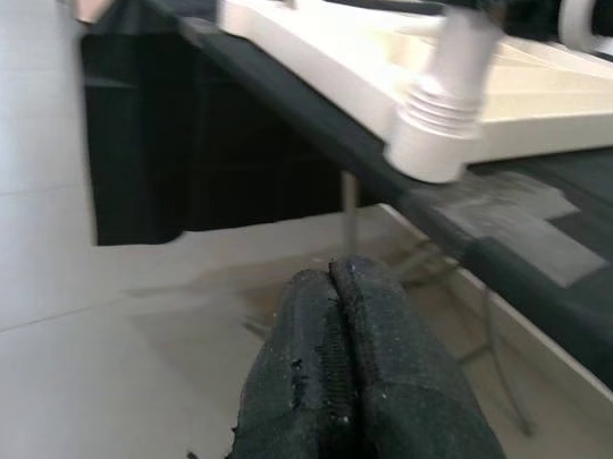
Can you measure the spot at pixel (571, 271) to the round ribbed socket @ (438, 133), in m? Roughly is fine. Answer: 0.13 m
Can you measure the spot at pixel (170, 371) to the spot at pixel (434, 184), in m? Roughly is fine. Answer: 0.67 m
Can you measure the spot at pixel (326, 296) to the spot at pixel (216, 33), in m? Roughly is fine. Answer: 0.54 m
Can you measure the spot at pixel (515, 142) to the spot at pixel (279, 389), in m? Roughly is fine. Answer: 0.39 m
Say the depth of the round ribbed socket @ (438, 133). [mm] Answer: The round ribbed socket @ (438, 133) sits about 325 mm away.
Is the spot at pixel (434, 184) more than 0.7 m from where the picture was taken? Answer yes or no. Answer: no
